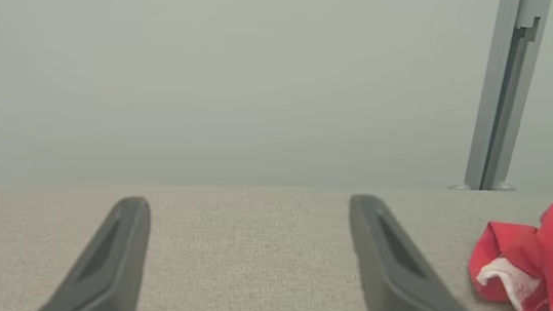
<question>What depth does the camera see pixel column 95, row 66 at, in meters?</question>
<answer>0.716</answer>
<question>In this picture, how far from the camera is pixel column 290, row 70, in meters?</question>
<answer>0.733</answer>
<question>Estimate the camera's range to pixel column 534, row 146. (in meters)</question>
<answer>0.802</answer>
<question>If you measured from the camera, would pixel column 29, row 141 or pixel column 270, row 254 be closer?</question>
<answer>pixel column 270, row 254</answer>
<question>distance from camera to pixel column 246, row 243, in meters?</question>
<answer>0.388</answer>
